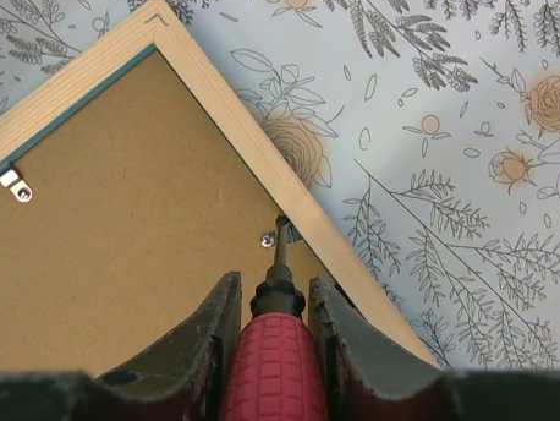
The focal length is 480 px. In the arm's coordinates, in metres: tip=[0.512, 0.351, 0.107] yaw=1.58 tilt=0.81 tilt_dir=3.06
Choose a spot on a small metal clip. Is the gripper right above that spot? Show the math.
Small metal clip: pixel (10, 179)
Going straight down, the gripper lands at: (274, 285)
Error right in the image ~ -0.112 m
Error up in the image ~ 0.036 m
Image right, in the arm's axes = (cos(yaw), sin(yaw)) = (cos(1.58), sin(1.58)) = (-0.009, 1.000)
Image up, in the arm's axes = (-sin(yaw), cos(yaw)) = (-1.000, -0.009)
Move = error right * image right + error up * image up = -0.112 * (-0.009, 1.000) + 0.036 * (-1.000, -0.009) = (-0.035, -0.112) m
New position = tip + move = (0.512, 0.351) + (-0.035, -0.112) = (0.477, 0.239) m
Distance to move = sqrt((-0.035)**2 + (-0.112)**2) = 0.117 m
Lined up (within 0.02 m)? 0.117 >= 0.02, so no
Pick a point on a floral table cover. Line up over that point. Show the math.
Floral table cover: pixel (464, 89)
Going straight down, the gripper lands at: (274, 285)
Error right in the image ~ 0.102 m
Error up in the image ~ 0.079 m
Image right, in the arm's axes = (cos(yaw), sin(yaw)) = (cos(1.58), sin(1.58)) = (-0.009, 1.000)
Image up, in the arm's axes = (-sin(yaw), cos(yaw)) = (-1.000, -0.009)
Move = error right * image right + error up * image up = 0.102 * (-0.009, 1.000) + 0.079 * (-1.000, -0.009) = (-0.080, 0.101) m
New position = tip + move = (0.512, 0.351) + (-0.080, 0.101) = (0.432, 0.452) m
Distance to move = sqrt((-0.080)**2 + 0.101**2) = 0.129 m
Lined up to begin with (within 0.02 m)? 0.129 >= 0.02, so no
